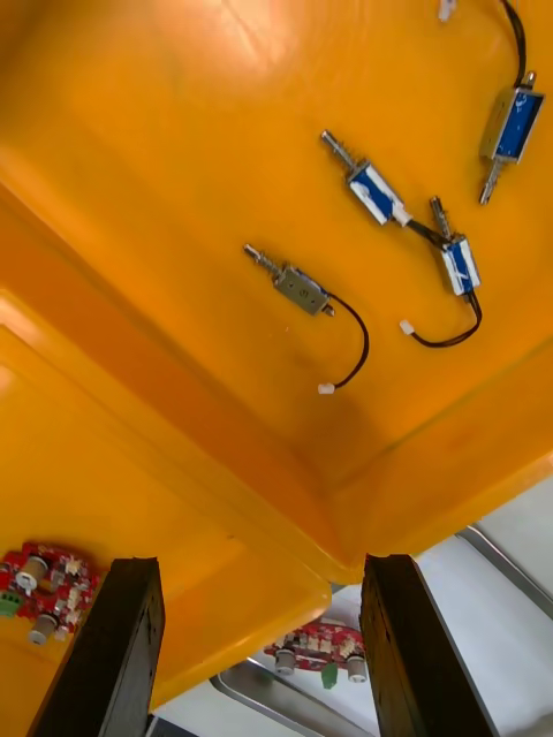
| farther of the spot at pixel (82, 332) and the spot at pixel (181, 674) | the spot at pixel (181, 674) |
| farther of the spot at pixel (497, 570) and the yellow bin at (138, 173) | the spot at pixel (497, 570) |
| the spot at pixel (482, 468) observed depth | 25.3 cm |
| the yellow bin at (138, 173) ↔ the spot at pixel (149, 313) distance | 7.5 cm |
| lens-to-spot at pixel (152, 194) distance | 23.0 cm |
